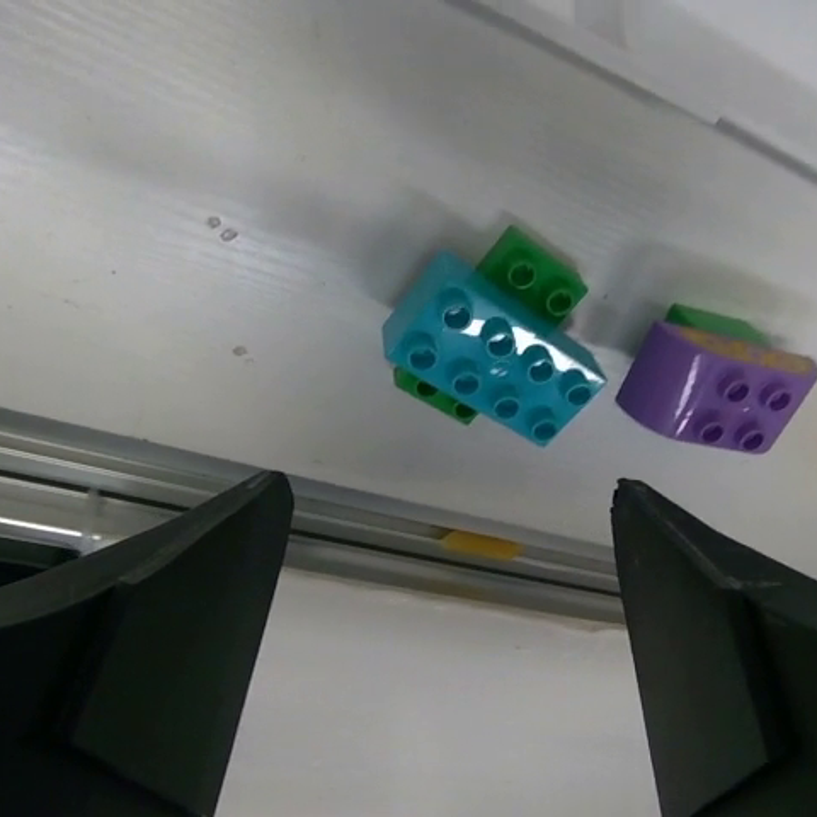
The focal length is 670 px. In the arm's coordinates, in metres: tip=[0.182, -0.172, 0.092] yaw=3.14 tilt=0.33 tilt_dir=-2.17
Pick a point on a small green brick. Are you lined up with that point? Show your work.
Small green brick: pixel (518, 264)
Where the gripper would land: (416, 368)
Gap right in the picture ≈ 0.034 m
Gap up in the picture ≈ 0.022 m
Picture right, in the arm's axes = (cos(yaw), sin(yaw)) = (cos(3.14), sin(3.14)) = (-1.000, 0.002)
Picture up, in the arm's axes = (-sin(yaw), cos(yaw)) = (-0.002, -1.000)
Move = gap right × picture right + gap up × picture up = 0.034 × (-1.000, 0.002) + 0.022 × (-0.002, -1.000) = (-0.034, -0.022) m
Goal = tip + move = (0.182, -0.172) + (-0.034, -0.022) = (0.148, -0.194) m
Length of the move = √((-0.034)² + (-0.022)²) = 0.040 m
Lined up (within 0.02 m)? 0.040 ≥ 0.02, so no
